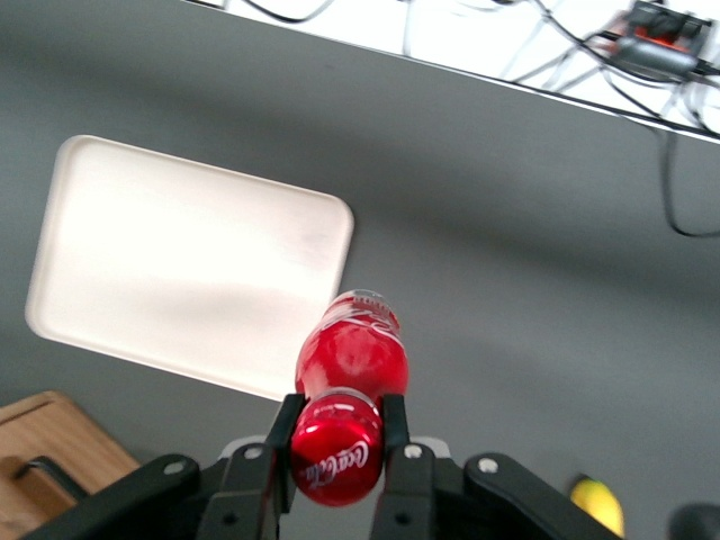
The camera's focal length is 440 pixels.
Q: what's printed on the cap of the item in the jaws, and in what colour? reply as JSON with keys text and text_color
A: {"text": "Coca-Cola", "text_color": "white"}
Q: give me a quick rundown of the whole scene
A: A black two-finger gripper is holding a red Coca-Cola bottle over a grey surface, next to a pale rectangular tray with rounded corners. A wooden item with a black handle sits at the lower left, and a yellow object and a black one are at the lower right. Black cables and a small electronic-looking device lie on a bright white area at the top right.
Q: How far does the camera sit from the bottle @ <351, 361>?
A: From where the picture was taken, the bottle @ <351, 361> is about 6.4 inches away.
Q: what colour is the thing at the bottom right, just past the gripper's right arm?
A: The object there is yellow with a dark tip, and there's a separate black object further right.
